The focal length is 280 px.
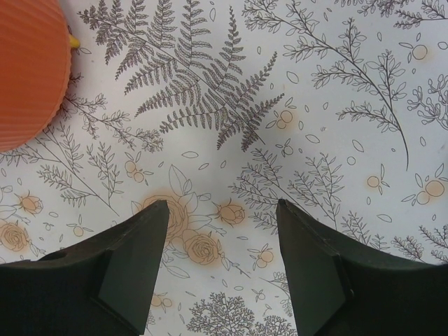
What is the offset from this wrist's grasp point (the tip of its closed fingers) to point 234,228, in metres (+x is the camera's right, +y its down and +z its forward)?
(0.010, 0.027, 0.067)

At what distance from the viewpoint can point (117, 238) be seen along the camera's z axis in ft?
0.297

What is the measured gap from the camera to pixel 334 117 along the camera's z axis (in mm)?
191

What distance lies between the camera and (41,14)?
0.155 meters

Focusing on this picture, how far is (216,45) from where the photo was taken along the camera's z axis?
0.191 meters

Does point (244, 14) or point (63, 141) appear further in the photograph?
point (63, 141)

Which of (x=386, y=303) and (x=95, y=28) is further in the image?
(x=95, y=28)

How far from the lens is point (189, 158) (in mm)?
209

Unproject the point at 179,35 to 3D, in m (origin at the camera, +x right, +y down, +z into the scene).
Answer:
(-0.031, -0.095, 0.192)

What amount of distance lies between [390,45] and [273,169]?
0.112 meters

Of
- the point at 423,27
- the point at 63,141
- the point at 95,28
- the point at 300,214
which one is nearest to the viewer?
the point at 300,214

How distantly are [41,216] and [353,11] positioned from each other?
28.7 cm

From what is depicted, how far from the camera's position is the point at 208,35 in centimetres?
19.0

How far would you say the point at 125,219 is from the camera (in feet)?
0.741

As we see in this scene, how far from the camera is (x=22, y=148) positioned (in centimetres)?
22.4

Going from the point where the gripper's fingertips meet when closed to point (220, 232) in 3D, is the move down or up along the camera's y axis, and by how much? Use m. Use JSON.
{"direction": "down", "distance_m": 0.029}

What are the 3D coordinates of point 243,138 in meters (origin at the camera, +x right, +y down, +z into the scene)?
(0.014, -0.023, 0.202)

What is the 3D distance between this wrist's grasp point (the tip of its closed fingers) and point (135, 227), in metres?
0.058

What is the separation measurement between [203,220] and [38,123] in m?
0.133

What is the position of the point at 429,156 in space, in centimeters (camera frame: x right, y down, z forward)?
(14.2, -1.0, 18.9)

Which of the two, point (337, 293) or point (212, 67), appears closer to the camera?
point (337, 293)

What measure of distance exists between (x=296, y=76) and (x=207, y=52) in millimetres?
64

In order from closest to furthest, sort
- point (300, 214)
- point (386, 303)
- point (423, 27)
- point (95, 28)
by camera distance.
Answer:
1. point (386, 303)
2. point (300, 214)
3. point (423, 27)
4. point (95, 28)

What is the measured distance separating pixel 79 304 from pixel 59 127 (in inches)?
7.66

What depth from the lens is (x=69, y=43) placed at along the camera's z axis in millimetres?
181

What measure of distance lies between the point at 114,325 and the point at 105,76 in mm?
179

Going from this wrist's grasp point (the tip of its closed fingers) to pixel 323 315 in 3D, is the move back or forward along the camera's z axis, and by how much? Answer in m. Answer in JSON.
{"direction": "back", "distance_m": 0.069}
